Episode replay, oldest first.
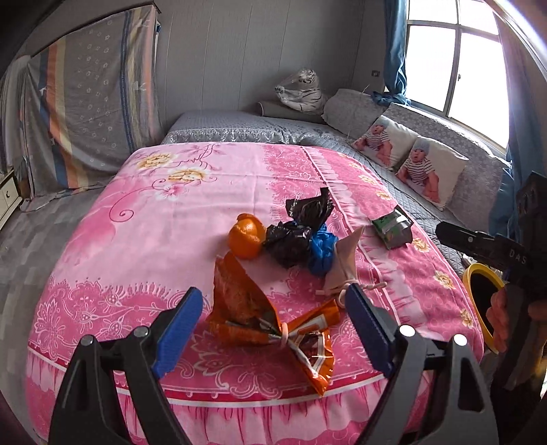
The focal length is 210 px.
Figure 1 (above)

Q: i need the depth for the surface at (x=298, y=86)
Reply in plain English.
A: 178.9 centimeters from the camera.
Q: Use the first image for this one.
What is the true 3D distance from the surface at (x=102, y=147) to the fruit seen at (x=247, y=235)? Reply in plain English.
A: 198.9 centimeters or so.
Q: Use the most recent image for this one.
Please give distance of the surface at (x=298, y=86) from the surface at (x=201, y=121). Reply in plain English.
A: approx 109.6 centimeters
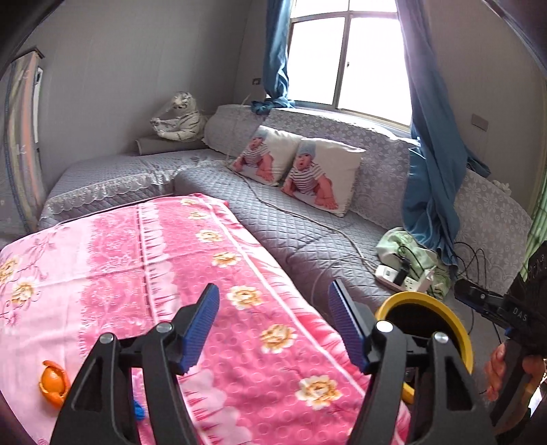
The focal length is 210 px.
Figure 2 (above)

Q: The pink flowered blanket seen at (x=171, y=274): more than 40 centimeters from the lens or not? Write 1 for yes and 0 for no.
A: 0
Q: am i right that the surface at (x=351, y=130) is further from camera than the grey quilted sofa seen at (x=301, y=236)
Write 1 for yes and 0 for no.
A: 1
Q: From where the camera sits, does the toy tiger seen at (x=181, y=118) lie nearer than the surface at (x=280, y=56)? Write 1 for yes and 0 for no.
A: 0
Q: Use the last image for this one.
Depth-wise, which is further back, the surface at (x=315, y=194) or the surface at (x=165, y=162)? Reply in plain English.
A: I'd go with the surface at (x=165, y=162).
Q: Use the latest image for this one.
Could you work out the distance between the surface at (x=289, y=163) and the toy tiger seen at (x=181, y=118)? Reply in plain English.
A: Roughly 133.1 centimeters.
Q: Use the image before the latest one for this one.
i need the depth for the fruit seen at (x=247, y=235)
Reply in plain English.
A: About 26.2 centimeters from the camera.
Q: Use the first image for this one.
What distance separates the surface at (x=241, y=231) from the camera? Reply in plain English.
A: 26.2 centimeters or so.
